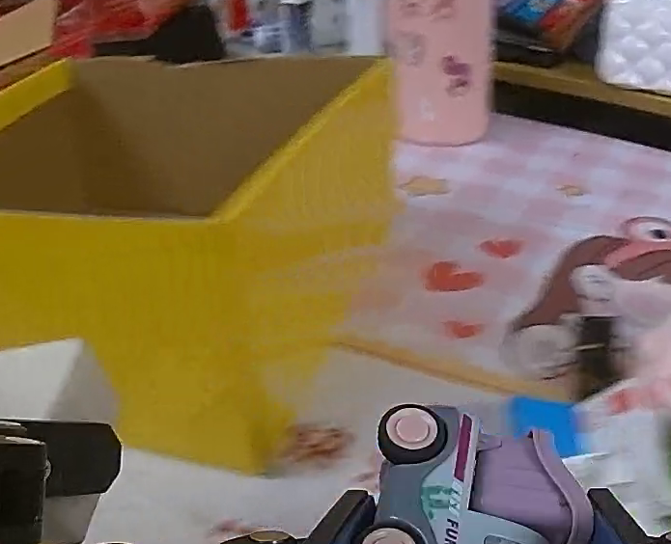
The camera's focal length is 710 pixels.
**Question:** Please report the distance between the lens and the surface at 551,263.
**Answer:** 42.4 centimeters.

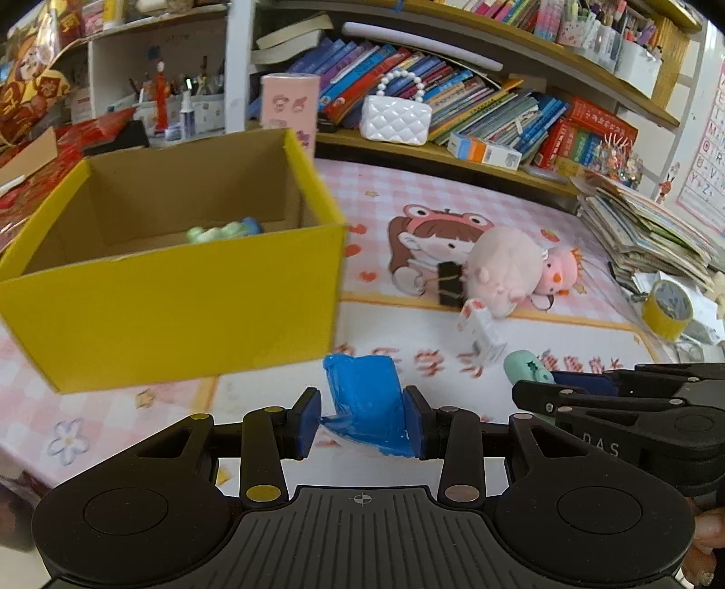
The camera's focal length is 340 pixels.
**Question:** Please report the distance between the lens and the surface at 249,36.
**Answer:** 41.0 centimeters.

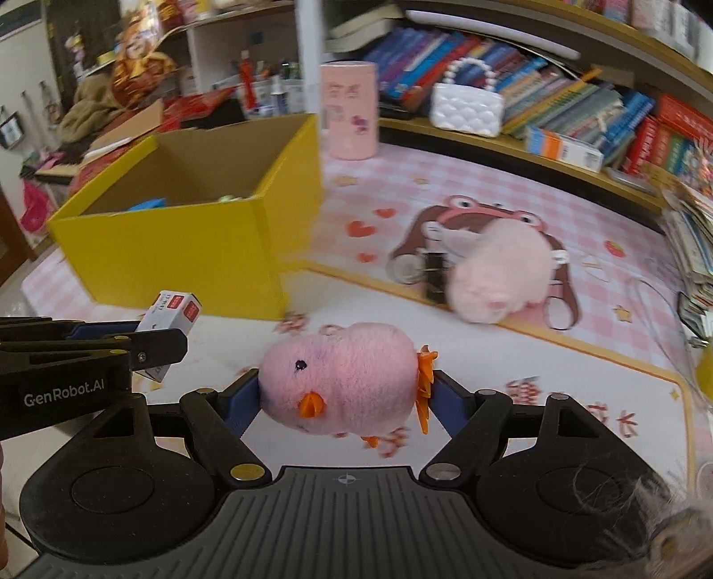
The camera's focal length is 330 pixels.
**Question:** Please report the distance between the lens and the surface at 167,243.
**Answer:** 22.7 centimeters.

